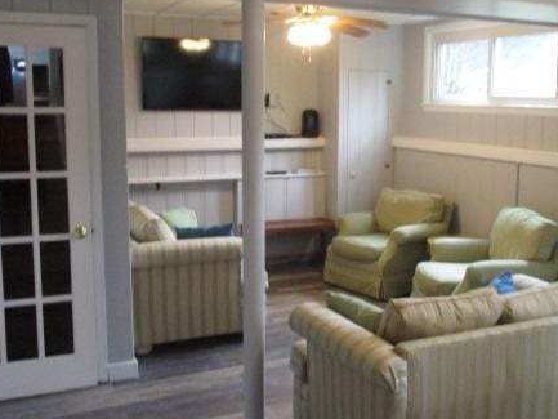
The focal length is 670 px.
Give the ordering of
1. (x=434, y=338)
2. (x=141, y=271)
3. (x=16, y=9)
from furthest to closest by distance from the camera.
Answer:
(x=141, y=271) → (x=16, y=9) → (x=434, y=338)

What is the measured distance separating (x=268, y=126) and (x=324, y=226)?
1.18 meters

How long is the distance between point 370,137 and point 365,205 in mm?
716

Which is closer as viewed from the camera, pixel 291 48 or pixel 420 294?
pixel 420 294

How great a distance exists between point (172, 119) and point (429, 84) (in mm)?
2539

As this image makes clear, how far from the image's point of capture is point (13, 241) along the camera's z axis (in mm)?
3838

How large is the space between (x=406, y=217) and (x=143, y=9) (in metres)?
3.01

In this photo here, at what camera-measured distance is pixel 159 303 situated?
4598 millimetres

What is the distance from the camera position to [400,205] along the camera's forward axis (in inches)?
246

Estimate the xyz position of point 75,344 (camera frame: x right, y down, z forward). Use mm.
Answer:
(-1189, 792, 4073)

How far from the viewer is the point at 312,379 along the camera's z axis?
317cm

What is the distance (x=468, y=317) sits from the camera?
9.04ft

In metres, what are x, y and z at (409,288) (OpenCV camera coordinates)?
(1.14, 0.69, 5.84)

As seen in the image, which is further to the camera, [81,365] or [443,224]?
[443,224]

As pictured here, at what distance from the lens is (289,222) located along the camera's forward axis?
22.4ft

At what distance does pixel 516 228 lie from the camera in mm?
4774

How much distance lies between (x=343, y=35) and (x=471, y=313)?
4.35m

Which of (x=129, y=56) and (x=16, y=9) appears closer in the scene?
(x=16, y=9)

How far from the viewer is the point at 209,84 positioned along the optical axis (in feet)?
21.4

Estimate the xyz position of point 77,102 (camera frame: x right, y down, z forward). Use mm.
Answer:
(-1125, -603, 3860)

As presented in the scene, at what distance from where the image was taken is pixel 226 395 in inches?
156

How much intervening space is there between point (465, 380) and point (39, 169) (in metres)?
2.55

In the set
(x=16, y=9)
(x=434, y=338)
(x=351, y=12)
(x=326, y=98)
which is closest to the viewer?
(x=434, y=338)
